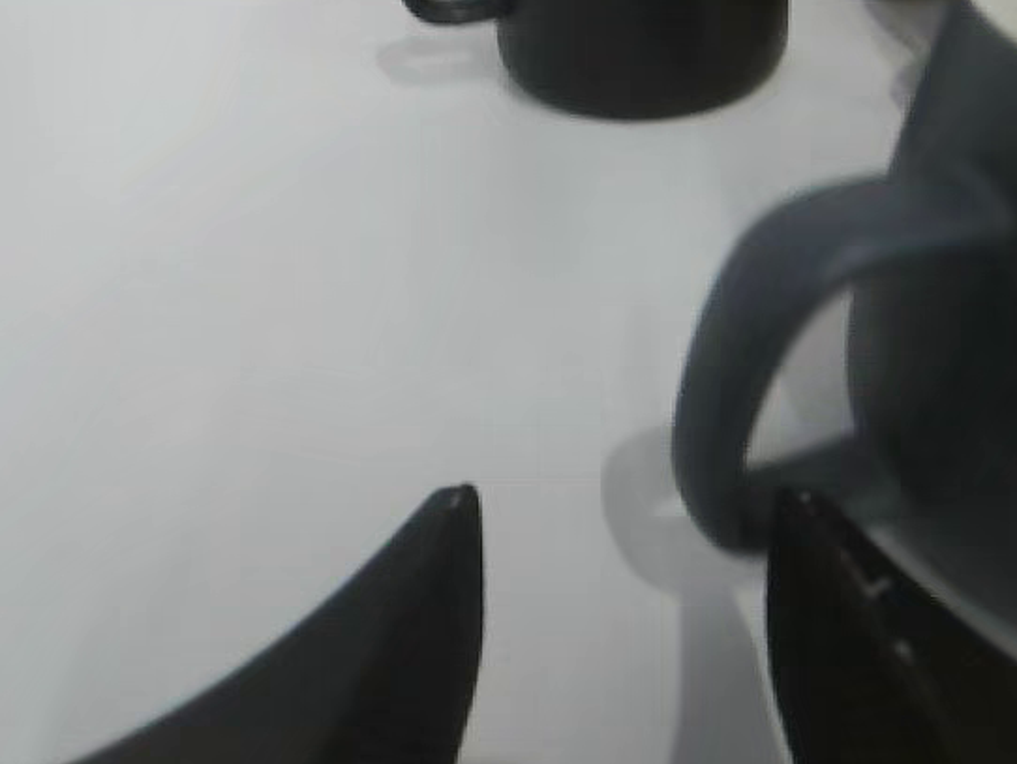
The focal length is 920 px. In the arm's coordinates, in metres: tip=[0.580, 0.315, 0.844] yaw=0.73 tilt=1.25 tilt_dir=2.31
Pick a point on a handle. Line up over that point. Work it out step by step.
Handle: at (832, 237)
Going straight down, the gripper lands at: (623, 659)
Error right in the picture ≈ 0.025 m
Error up in the picture ≈ 0.016 m
Picture right, in the arm's axes = (cos(yaw), sin(yaw)) = (cos(0.73), sin(0.73)) = (0.745, 0.667)
Picture up, in the arm's axes = (-sin(yaw), cos(yaw)) = (-0.667, 0.745)
Move = error right × picture right + error up × picture up = 0.025 × (0.745, 0.667) + 0.016 × (-0.667, 0.745) = (0.008, 0.029) m
Target = tip + move = (0.580, 0.315) + (0.008, 0.029) = (0.588, 0.344) m
Distance to move = √(0.008² + 0.029²) = 0.030 m
Lined up already (within 0.02 m)? 0.030 ≥ 0.02, so no
